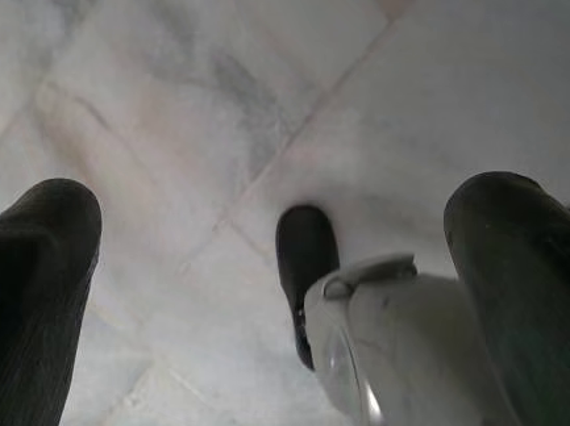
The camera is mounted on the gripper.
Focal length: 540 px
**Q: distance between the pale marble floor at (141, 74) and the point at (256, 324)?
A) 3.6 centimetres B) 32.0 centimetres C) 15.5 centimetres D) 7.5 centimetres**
B)

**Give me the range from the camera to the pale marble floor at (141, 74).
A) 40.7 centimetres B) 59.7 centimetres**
B)

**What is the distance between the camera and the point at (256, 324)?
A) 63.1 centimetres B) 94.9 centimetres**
A)

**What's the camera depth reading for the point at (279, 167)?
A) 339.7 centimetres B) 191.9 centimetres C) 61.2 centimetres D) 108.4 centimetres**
C)

